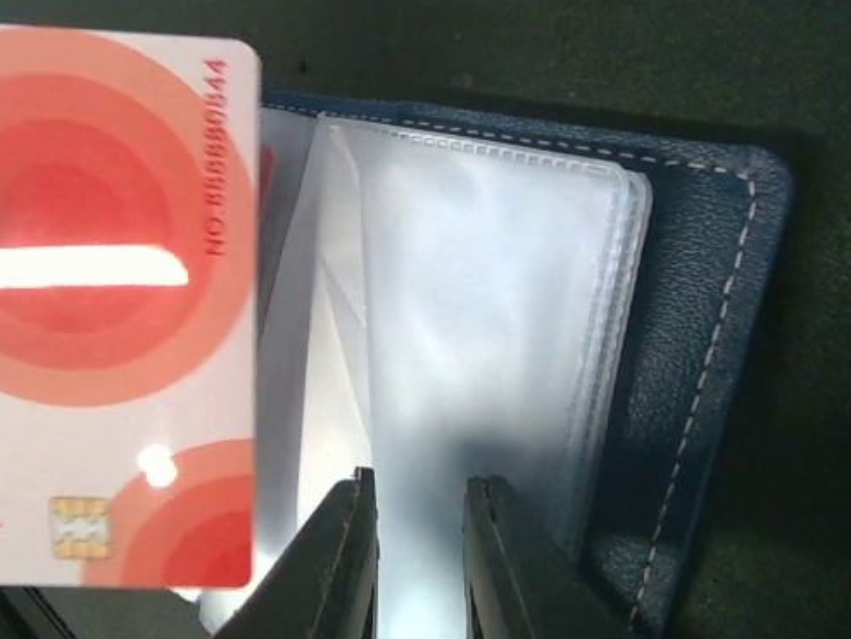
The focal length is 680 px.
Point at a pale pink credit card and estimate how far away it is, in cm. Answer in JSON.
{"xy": [69, 385], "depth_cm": 9.9}
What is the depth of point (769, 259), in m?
0.082
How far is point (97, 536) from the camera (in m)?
0.105
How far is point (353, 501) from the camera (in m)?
0.082
